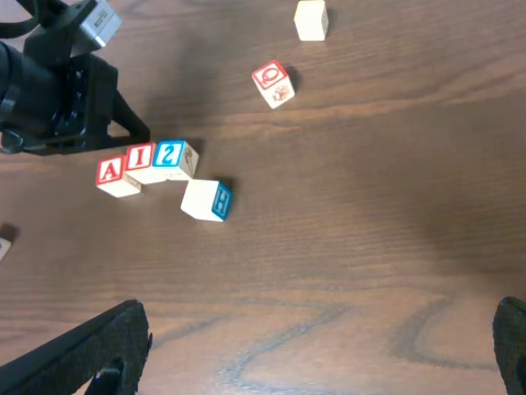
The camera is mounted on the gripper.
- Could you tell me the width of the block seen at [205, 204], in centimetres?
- 4.1 centimetres
